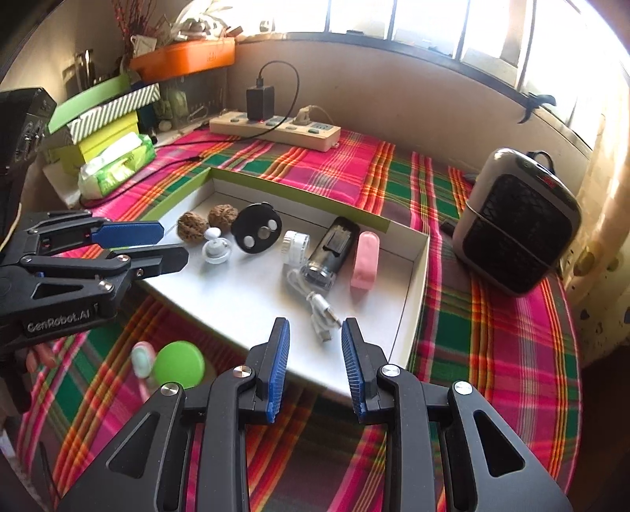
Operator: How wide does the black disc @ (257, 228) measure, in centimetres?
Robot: Maybe 4.4 cm.
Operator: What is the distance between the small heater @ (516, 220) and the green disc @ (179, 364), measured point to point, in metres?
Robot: About 0.273 m, straight-line.
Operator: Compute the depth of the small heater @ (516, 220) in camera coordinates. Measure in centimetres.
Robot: 15.3 cm, roughly.
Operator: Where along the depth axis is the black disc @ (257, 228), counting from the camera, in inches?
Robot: That's 7.9 in.
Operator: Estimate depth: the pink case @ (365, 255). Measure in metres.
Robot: Depth: 0.184 m.
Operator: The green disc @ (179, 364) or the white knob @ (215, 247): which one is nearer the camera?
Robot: The green disc is closer to the camera.
